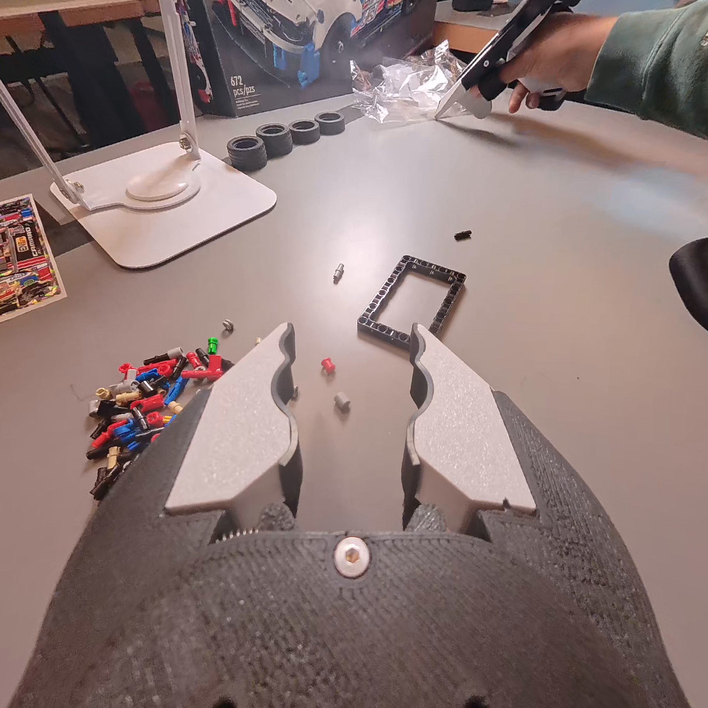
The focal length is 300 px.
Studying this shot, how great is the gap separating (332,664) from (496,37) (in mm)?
536

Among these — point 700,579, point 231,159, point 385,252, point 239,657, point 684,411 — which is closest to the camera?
point 239,657

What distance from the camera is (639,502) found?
154 mm

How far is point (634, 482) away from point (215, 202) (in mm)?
405

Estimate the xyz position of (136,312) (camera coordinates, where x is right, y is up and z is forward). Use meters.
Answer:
(-0.169, 0.033, 0.231)

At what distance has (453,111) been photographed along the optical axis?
1.462 feet

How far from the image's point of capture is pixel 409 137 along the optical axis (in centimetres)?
41.4

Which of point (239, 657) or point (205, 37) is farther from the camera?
point (205, 37)

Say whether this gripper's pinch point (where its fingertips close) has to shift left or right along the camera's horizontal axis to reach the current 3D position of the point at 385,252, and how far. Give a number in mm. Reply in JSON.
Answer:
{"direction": "right", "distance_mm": 28}

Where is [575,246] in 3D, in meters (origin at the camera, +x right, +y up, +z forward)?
(0.204, 0.099, 0.274)

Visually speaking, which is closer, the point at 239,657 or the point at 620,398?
the point at 239,657

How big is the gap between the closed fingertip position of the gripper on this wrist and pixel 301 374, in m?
0.065

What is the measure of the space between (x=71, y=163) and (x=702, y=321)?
66.1cm

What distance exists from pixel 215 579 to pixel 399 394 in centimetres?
15.2

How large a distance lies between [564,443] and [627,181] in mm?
358

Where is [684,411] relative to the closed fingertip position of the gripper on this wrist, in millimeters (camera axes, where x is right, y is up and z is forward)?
(203, -50, 30)

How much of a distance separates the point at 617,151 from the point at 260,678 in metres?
0.581

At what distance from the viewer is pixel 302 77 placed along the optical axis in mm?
461

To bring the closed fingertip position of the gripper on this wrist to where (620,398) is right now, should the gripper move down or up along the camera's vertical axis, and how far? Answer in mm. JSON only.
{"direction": "down", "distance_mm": 42}

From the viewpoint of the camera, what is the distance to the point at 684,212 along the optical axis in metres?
0.304

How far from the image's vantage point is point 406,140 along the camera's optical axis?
40.9 cm

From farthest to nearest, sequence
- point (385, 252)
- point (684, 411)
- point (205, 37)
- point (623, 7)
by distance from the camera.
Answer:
point (623, 7)
point (205, 37)
point (385, 252)
point (684, 411)

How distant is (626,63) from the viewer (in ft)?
0.972

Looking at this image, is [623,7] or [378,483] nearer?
[378,483]

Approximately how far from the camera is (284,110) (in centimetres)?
47.3

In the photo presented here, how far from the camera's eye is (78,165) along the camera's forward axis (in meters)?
0.365

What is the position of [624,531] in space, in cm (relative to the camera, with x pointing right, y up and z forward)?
(13.4, -8.8, 14.7)
